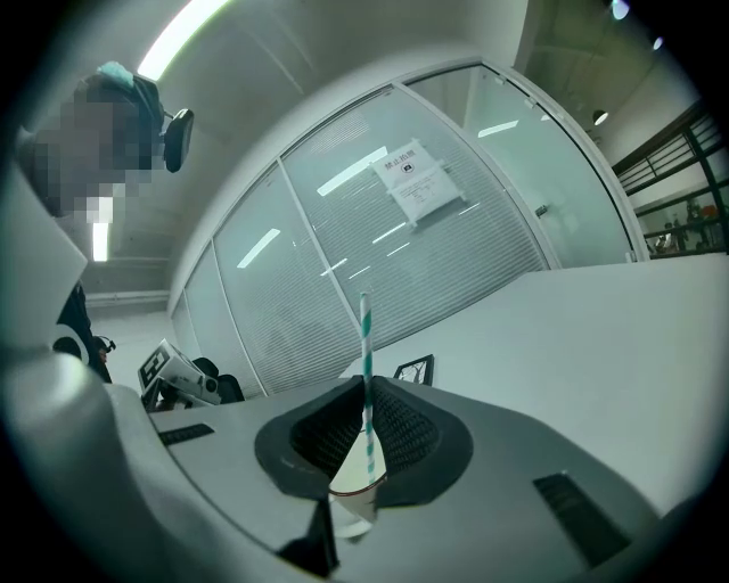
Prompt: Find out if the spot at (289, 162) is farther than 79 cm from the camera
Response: yes

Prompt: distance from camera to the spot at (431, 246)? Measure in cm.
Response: Somewhere near 84.9 cm.

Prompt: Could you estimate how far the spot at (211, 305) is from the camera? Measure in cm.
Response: 146.9 cm.

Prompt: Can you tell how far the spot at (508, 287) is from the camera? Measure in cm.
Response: 65.0 cm or so.

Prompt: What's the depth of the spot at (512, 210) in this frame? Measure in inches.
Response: It's roughly 27.8 in from the lens.

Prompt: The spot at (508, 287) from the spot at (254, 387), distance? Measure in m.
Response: roughly 2.023 m

